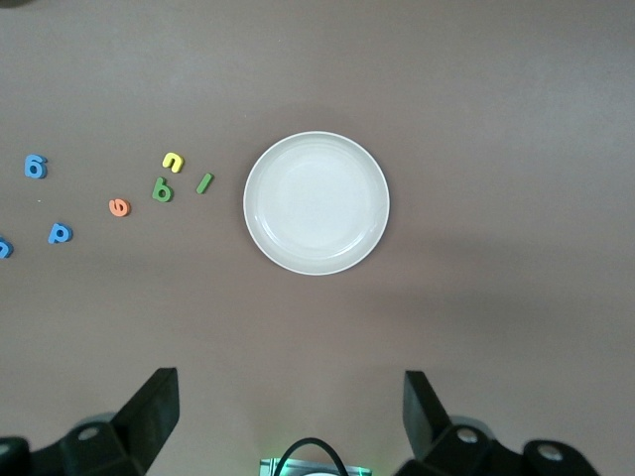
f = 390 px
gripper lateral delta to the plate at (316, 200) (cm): right 0.9
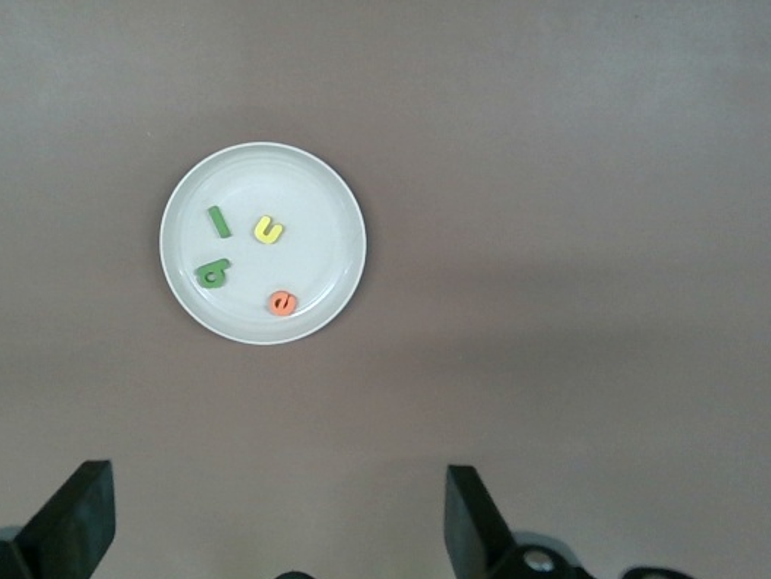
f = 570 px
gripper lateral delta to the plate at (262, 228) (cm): left 4.5
